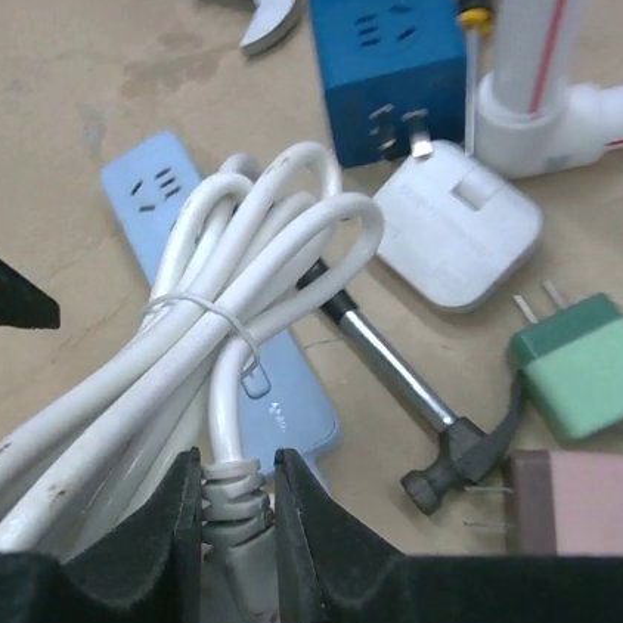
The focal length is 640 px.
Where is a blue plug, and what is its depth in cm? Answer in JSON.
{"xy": [391, 56], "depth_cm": 25.4}
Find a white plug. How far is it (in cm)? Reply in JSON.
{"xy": [461, 219], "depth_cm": 26.4}
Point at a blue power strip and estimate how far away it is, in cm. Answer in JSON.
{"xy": [287, 415], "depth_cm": 25.5}
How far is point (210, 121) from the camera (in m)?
0.341
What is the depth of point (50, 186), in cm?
35.4
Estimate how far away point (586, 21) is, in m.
0.304
